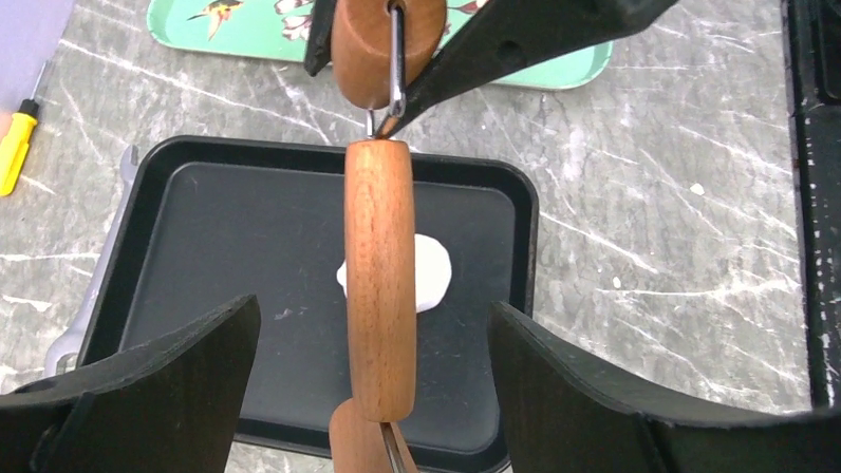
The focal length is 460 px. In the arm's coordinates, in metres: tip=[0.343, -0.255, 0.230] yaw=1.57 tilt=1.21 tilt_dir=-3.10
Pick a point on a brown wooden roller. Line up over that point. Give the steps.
Brown wooden roller: at (378, 200)
Spot straight below the gripper: (373, 309)
Error right in the image ≈ 0.004 m
Error up in the image ≈ 0.029 m
Image right, in the arm's axes = (cos(yaw), sin(yaw)) = (cos(1.57), sin(1.57)) = (0.001, 1.000)
Image up, in the arm's axes = (-sin(yaw), cos(yaw)) = (-1.000, 0.001)
Move = error right × image right + error up × image up = 0.004 × (0.001, 1.000) + 0.029 × (-1.000, 0.001) = (-0.029, 0.004) m
Target = tip + move = (0.343, -0.255) + (-0.029, 0.004) = (0.314, -0.251) m
Distance to move = √((-0.029)² + 0.004²) = 0.029 m
Lined up already (within 0.02 m)? 0.029 ≥ 0.02, so no
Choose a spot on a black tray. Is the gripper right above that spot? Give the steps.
Black tray: at (232, 226)
Spot straight below the gripper: (373, 309)
Error right in the image ≈ -0.163 m
Error up in the image ≈ 0.119 m
Image right, in the arm's axes = (cos(yaw), sin(yaw)) = (cos(1.57), sin(1.57)) = (0.001, 1.000)
Image up, in the arm's axes = (-sin(yaw), cos(yaw)) = (-1.000, 0.001)
Move = error right × image right + error up × image up = -0.163 × (0.001, 1.000) + 0.119 × (-1.000, 0.001) = (-0.119, -0.163) m
Target = tip + move = (0.343, -0.255) + (-0.119, -0.163) = (0.224, -0.418) m
Distance to move = √((-0.119)² + (-0.163)²) = 0.202 m
Lined up (within 0.02 m)? 0.202 ≥ 0.02, so no
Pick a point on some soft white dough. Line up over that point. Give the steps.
Soft white dough: at (431, 256)
Spot straight below the gripper: (373, 309)
Error right in the image ≈ 0.011 m
Error up in the image ≈ 0.084 m
Image right, in the arm's axes = (cos(yaw), sin(yaw)) = (cos(1.57), sin(1.57)) = (0.001, 1.000)
Image up, in the arm's axes = (-sin(yaw), cos(yaw)) = (-1.000, 0.001)
Move = error right × image right + error up × image up = 0.011 × (0.001, 1.000) + 0.084 × (-1.000, 0.001) = (-0.084, 0.011) m
Target = tip + move = (0.343, -0.255) + (-0.084, 0.011) = (0.259, -0.244) m
Distance to move = √((-0.084)² + 0.011²) = 0.085 m
Lined up already (within 0.02 m)? 0.085 ≥ 0.02, so no
